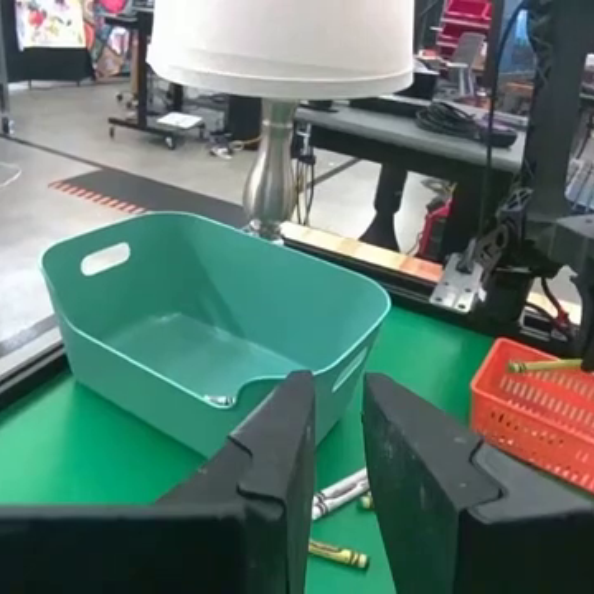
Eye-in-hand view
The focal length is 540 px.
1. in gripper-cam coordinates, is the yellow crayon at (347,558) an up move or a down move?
down
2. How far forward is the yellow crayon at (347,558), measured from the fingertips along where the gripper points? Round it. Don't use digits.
eighteen centimetres
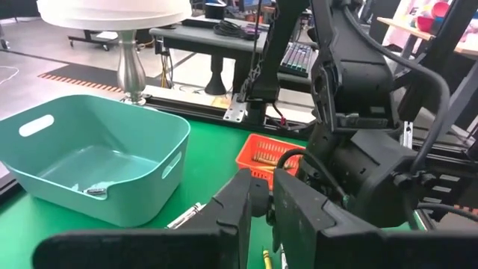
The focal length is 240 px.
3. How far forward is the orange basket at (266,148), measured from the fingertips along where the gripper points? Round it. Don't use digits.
forty-one centimetres
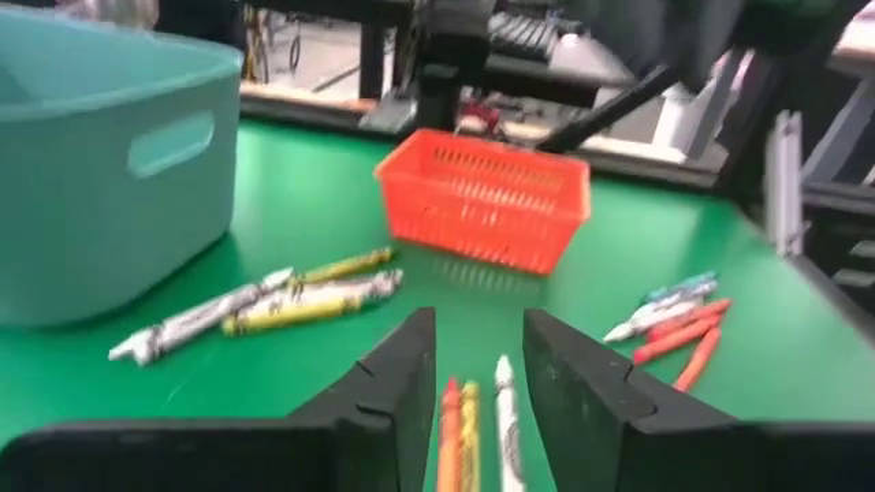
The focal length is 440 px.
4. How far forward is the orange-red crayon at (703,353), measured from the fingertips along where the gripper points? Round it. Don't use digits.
fourteen centimetres
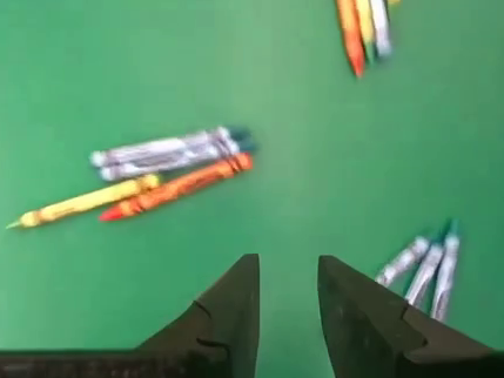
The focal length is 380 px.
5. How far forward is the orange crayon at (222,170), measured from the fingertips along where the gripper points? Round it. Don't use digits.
eleven centimetres
